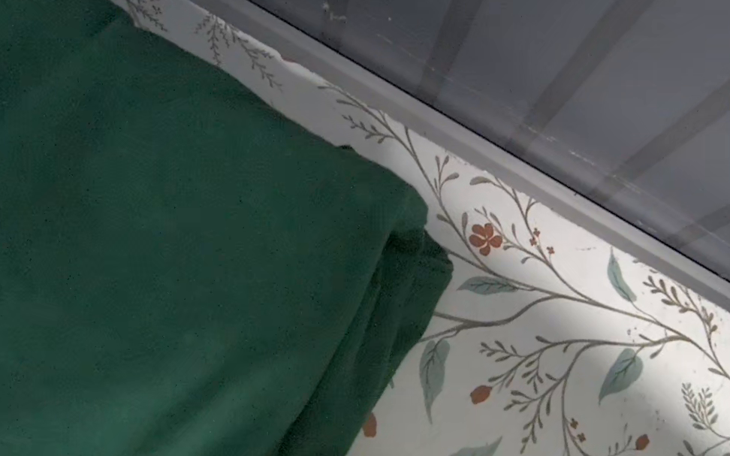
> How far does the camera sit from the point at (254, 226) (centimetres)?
17.6
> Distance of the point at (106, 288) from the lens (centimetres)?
16.6
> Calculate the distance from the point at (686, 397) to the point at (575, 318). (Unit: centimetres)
7.2
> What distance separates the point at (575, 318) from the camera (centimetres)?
23.6
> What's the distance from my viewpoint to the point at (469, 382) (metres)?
0.218
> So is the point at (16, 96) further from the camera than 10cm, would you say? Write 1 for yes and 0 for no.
1
